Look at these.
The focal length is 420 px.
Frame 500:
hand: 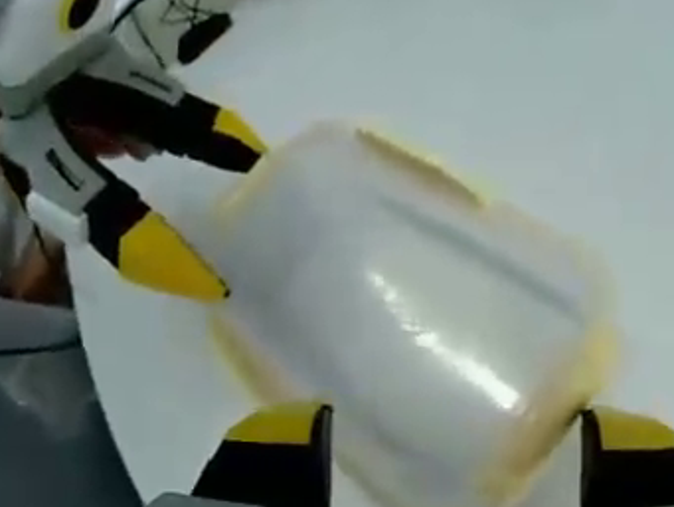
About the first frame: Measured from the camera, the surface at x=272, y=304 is 10.1 in away.
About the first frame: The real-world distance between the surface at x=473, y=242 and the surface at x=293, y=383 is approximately 5.1 in.
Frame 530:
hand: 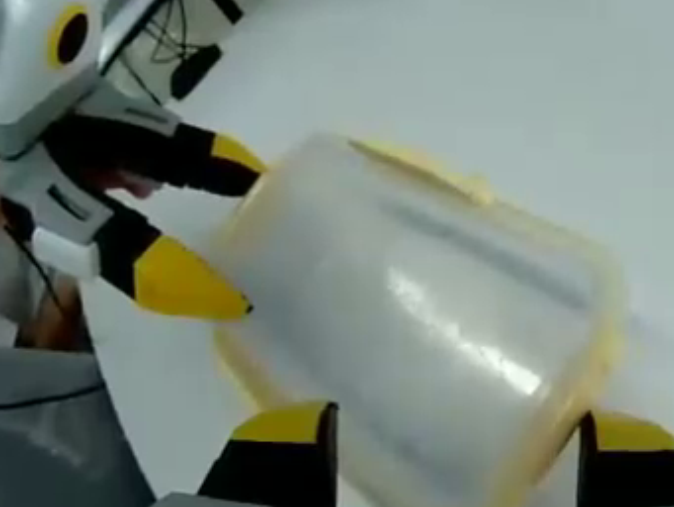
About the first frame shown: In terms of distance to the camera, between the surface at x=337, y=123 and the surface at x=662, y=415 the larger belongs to the surface at x=337, y=123.
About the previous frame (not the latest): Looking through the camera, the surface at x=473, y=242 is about 8.6 in away.
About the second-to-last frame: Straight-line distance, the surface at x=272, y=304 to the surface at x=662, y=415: 8.7 in.
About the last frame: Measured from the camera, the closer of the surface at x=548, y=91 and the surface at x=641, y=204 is the surface at x=641, y=204.
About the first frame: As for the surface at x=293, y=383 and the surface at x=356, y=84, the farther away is the surface at x=356, y=84.
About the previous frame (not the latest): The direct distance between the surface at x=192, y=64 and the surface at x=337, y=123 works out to 14.4 in.
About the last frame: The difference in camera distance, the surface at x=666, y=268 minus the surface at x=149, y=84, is -31.1 in.
